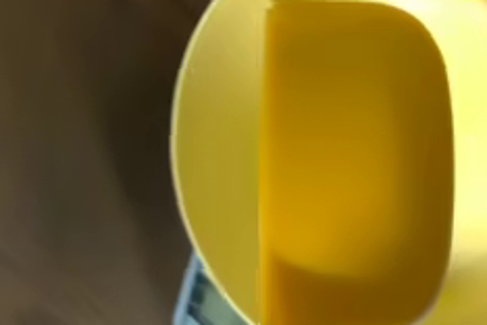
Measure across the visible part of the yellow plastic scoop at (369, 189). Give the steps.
True size ≈ 3.2 cm
Edges: (259, 189), (452, 189)
Apparent size = 452 - 259 = 193 px
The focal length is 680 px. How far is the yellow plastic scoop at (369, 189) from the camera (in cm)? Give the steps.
Depth = focal length × true size / apparent size = 680 × 3.2 / 193 = 11.3 cm
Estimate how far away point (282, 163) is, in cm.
10.8
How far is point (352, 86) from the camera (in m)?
0.11
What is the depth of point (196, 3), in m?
0.32
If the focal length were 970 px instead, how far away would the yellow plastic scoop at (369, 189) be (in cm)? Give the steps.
Depth = focal length × true size / apparent size = 970 × 3.2 / 193 = 16.1 cm
